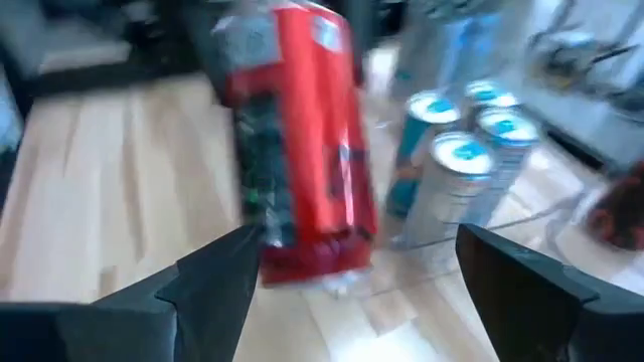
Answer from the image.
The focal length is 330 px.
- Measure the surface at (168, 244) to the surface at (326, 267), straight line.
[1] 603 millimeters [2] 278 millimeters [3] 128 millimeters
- 2
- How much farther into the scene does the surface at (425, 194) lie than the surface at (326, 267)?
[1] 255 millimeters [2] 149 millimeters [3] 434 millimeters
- 2
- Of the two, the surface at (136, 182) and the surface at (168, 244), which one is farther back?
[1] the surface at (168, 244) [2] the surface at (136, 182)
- 2
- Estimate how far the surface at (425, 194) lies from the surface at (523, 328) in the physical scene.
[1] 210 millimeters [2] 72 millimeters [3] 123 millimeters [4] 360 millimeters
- 1
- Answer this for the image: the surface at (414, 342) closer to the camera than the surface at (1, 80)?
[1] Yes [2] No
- 1
